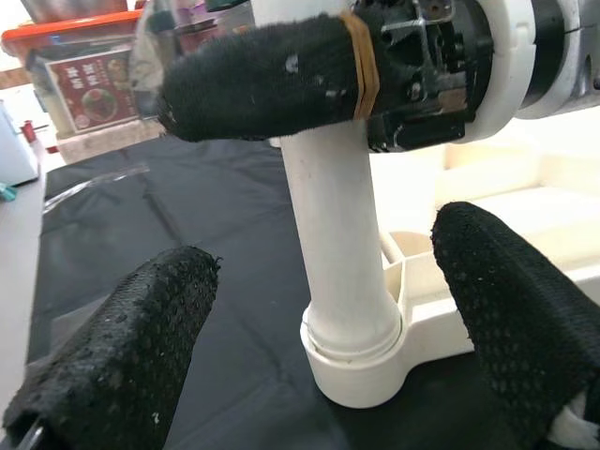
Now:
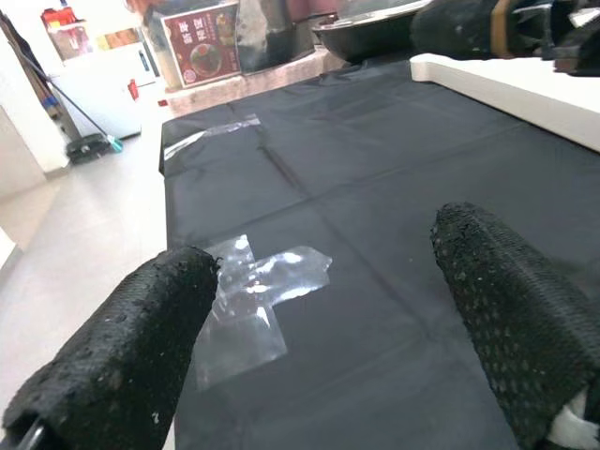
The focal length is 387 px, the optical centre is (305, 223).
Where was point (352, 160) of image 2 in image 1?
[233, 206]
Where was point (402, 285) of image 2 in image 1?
[264, 329]
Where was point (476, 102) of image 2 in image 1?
hidden
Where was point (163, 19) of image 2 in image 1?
[48, 64]
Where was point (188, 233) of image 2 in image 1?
[58, 295]
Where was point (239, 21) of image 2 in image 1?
[133, 66]
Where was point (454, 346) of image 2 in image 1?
[302, 385]
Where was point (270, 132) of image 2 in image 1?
[157, 180]
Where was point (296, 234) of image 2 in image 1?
hidden
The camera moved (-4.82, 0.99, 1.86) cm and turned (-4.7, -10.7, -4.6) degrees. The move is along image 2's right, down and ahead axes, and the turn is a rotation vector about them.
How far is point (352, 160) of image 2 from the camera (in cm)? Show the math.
In image 1: (233, 206)
Lens distortion: small
Corrected for the turn = (233, 206) rotated by (4.7, 10.7, 4.6) degrees = (309, 172)
Disparity in x = 309 − 352 = -43 px
Pixels from centre = 309 − 305 = 4 px
Depth = (focal length × move right − pixels from centre × move ahead) ÷ disparity = (387 × (-4.82) − 4 × 1.86) ÷ (-43) = (-1865.34 − 7.44) ÷ (-43) = -1872.78 ÷ (-43) = 43.6 cm
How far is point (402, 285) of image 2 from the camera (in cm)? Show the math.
In image 1: (264, 329)
Lens distortion: small
Corrected for the turn = (264, 329) rotated by (4.7, 10.7, 4.6) degrees = (330, 294)
Disparity in x = 330 − 402 = -72 px
Pixels from centre = 330 − 305 = 25 px
Depth = (focal length × move right − pixels from centre × move ahead) ÷ disparity = (387 × (-4.82) − 25 × 1.86) ÷ (-72) = (-1865.34 − 46.5) ÷ (-72) = -1911.84 ÷ (-72) = 26.6 cm
